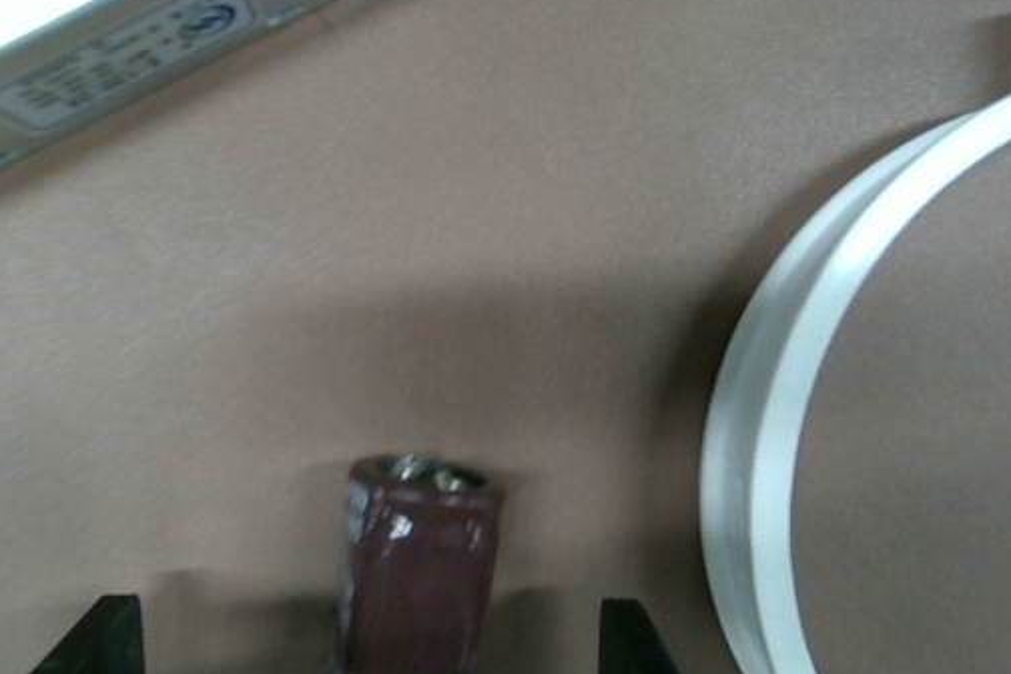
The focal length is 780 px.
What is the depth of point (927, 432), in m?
0.163
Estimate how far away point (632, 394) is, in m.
0.162
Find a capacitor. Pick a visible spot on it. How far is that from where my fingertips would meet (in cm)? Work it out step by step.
Where the fingertips would meet: at (370, 641), depth ≈ 16.4 cm
Capacitor: at (410, 632), depth ≈ 14.2 cm
Forward = object depth - fingertip depth = 14.2 - 16.4 = -2.2 cm
Right of the fingertips ≈ 0.9 cm
Down from the fingertips ≈ -1.0 cm
Straight-line distance = √(forward² + right² + down²) = √((-2.2)² + 0.9² + (-1.0)²) = 2.6 cm
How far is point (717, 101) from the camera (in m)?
0.160
